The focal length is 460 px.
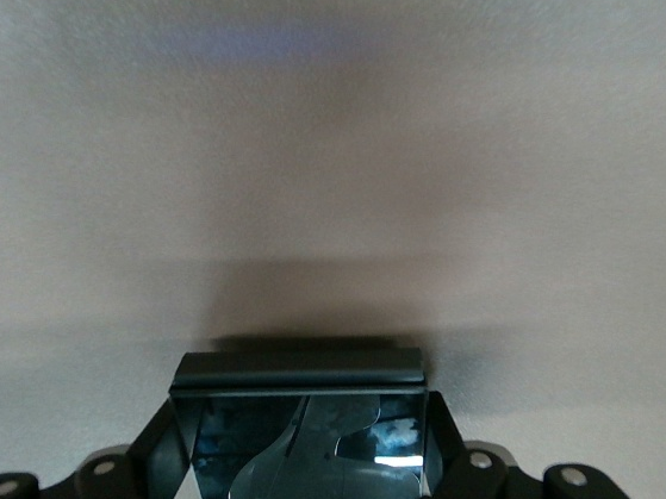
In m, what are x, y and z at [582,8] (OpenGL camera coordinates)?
(0.054, 0.052, -0.097)

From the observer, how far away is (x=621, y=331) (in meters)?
0.138

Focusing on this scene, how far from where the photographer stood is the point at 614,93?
105 mm

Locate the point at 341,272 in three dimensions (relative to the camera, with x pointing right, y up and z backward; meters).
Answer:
(0.002, -0.006, -0.133)

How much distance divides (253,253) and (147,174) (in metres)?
0.035

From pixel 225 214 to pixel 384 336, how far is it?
61mm

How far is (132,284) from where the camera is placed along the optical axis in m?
0.138

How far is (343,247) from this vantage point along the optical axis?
0.129 meters

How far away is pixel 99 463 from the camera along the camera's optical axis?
0.110 meters

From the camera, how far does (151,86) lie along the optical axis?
0.360 ft

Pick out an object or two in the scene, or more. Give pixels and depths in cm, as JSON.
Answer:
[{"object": "black glossy phone", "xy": [297, 374], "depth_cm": 13.3}]

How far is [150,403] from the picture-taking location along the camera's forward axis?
0.535ft

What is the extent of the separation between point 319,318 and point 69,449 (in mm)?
117

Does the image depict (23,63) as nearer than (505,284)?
Yes

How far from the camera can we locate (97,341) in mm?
150

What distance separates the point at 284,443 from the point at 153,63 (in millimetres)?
109

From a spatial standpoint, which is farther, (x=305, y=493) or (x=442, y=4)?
(x=305, y=493)

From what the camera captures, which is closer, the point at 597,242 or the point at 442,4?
the point at 442,4
